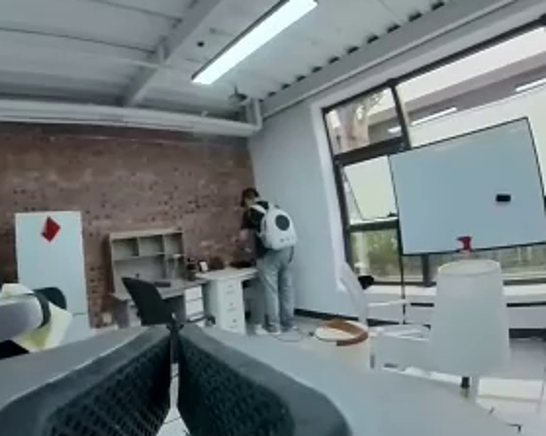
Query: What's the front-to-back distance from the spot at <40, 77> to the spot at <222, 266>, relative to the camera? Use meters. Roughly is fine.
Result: Depth difference is 1.8 m.
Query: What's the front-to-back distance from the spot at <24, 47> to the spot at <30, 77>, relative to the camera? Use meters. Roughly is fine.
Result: Depth difference is 0.4 m.
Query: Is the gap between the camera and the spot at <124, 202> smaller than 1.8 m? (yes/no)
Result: No.
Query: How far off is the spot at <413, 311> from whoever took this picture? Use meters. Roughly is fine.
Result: 2.9 m from the camera.
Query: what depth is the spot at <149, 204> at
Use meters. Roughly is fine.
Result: 3.1 m or so.
